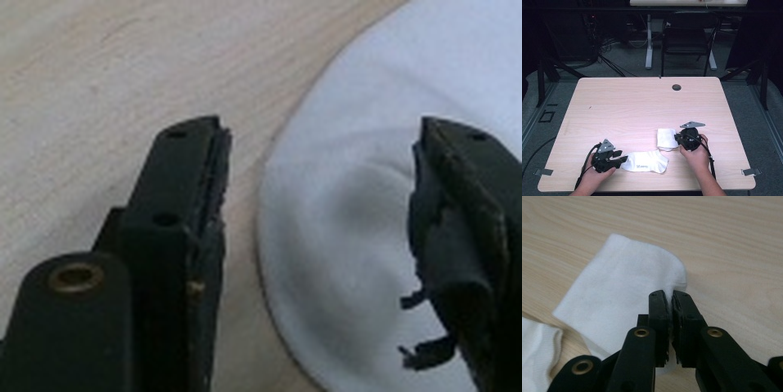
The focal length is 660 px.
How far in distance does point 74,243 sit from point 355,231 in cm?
5.1

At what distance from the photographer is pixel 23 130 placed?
4.92 inches

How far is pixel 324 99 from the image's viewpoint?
0.433 feet

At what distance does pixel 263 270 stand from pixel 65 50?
0.197 ft

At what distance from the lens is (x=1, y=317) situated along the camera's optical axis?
0.367 feet

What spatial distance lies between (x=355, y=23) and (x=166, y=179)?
0.082 m

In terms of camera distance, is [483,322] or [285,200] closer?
[483,322]

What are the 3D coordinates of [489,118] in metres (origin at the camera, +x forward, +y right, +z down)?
(0.137, 0.048, -0.016)

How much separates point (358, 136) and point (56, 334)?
81mm

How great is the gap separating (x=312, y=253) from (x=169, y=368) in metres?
0.052

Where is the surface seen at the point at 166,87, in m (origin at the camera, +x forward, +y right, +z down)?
(0.133, -0.019, -0.022)

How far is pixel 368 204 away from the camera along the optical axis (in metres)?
0.126

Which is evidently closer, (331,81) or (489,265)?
(489,265)

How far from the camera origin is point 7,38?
0.434ft

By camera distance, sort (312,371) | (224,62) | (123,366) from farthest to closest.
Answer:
(224,62), (312,371), (123,366)

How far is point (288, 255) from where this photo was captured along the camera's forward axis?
0.122m

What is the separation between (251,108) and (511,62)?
5.9cm

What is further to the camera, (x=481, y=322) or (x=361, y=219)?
(x=361, y=219)

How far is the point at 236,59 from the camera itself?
0.452 ft

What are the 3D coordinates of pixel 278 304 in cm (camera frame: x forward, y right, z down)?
(11.8, 0.3, 1.9)

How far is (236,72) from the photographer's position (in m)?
0.136

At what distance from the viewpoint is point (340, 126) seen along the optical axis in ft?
0.424

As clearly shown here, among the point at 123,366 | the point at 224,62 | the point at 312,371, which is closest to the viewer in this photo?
the point at 123,366
